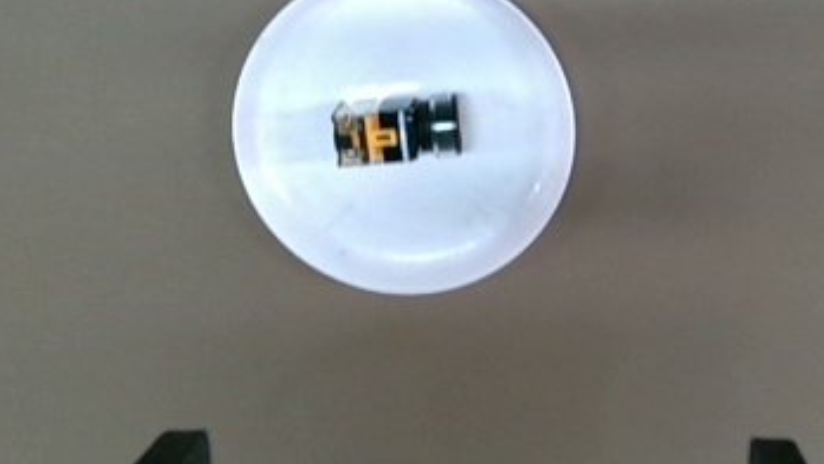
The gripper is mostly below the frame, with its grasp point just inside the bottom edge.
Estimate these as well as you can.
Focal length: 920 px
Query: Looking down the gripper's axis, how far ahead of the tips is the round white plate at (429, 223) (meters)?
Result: 0.355 m
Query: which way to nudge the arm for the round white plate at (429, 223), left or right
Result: left
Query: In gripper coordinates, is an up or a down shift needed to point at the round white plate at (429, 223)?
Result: down
